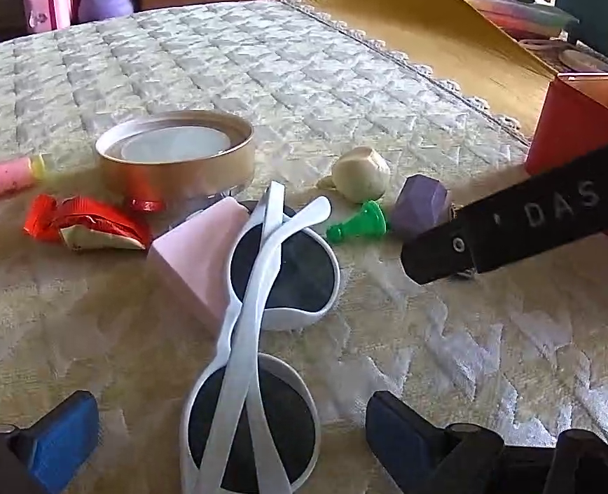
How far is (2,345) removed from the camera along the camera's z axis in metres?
0.166

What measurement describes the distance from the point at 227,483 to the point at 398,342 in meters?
0.085

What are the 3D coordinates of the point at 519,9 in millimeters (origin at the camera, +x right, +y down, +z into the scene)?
(280, -298, 576)

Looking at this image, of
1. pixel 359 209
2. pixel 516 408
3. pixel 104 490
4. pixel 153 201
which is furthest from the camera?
pixel 359 209

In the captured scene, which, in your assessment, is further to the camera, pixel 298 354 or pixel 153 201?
pixel 153 201

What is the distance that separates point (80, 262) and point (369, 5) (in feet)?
1.685

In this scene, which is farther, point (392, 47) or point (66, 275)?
point (392, 47)

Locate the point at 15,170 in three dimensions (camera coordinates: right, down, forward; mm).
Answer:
(-144, -40, 234)

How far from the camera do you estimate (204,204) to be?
8.81 inches

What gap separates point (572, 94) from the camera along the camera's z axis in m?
0.262

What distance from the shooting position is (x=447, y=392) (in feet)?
0.567

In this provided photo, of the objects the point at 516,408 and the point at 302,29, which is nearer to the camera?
the point at 516,408

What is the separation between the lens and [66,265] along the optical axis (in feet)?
0.662

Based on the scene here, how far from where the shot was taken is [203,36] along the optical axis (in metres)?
0.454

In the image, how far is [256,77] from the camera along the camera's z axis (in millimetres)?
379

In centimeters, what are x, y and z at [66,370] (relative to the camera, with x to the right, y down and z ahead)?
(-8.0, 4.2, 16.2)

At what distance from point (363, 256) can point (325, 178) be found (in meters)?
0.055

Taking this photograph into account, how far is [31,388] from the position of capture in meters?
0.153

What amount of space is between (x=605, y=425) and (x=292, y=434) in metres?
0.120

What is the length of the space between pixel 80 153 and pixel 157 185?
0.299ft

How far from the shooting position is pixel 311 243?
0.634ft

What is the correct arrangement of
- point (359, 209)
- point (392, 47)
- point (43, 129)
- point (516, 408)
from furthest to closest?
point (392, 47), point (43, 129), point (359, 209), point (516, 408)

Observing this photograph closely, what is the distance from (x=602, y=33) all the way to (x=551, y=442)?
620 mm
